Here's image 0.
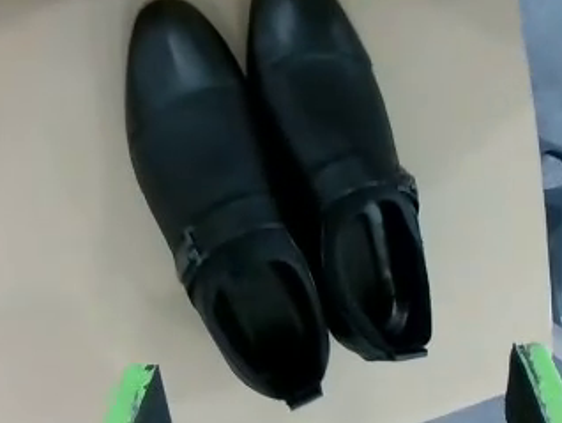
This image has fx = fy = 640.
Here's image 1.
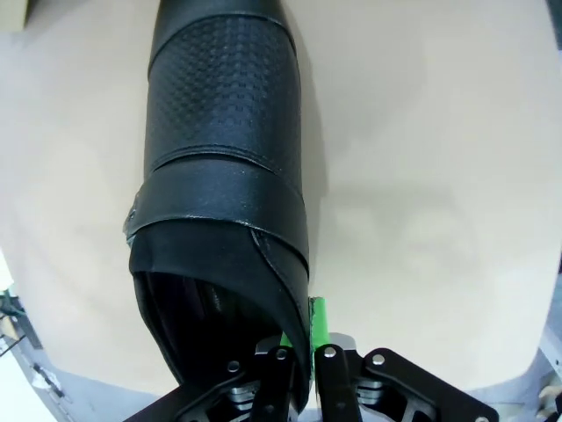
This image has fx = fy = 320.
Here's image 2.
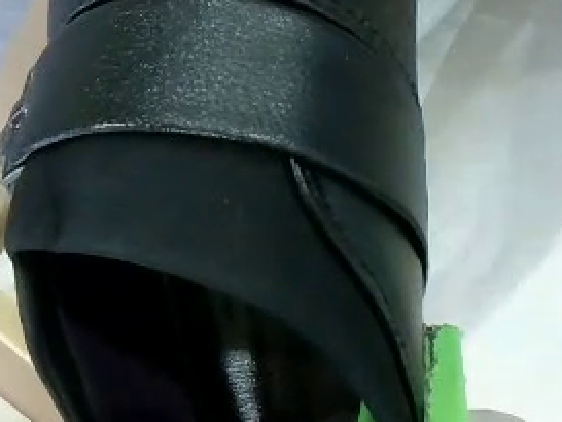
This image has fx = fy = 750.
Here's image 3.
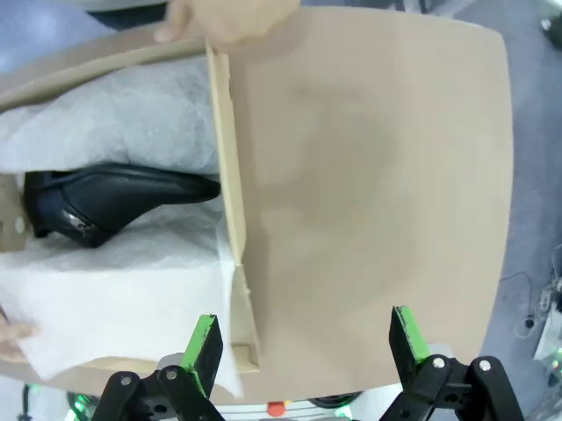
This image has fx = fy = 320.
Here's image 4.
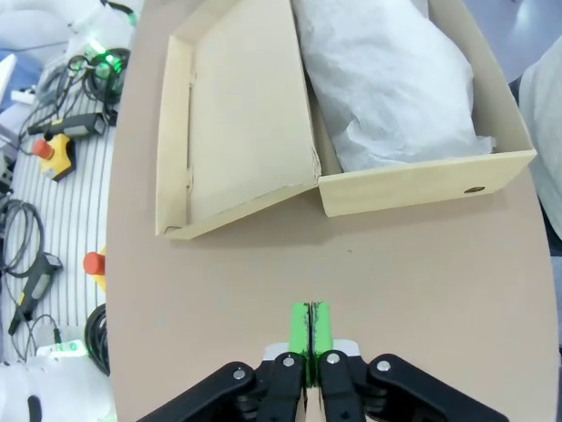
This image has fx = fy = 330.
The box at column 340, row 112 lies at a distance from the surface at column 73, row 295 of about 60 centimetres.
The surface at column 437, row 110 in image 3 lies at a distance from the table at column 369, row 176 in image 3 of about 14 centimetres.
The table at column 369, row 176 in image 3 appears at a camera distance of 40 centimetres.
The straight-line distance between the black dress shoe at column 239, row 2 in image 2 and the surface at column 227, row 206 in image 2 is 3 centimetres.
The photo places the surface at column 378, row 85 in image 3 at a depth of 37 centimetres.
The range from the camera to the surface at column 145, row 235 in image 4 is 43 centimetres.
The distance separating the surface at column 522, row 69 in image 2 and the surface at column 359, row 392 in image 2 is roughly 23 centimetres.
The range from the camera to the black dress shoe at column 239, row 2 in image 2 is 10 centimetres.
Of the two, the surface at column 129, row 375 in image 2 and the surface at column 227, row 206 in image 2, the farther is the surface at column 129, row 375 in image 2.
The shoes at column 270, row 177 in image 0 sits 38 centimetres from the camera.
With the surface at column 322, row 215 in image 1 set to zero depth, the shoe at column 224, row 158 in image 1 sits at -11 centimetres.
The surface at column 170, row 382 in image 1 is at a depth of 29 centimetres.
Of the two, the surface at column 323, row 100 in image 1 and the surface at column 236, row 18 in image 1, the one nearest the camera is the surface at column 236, row 18 in image 1.
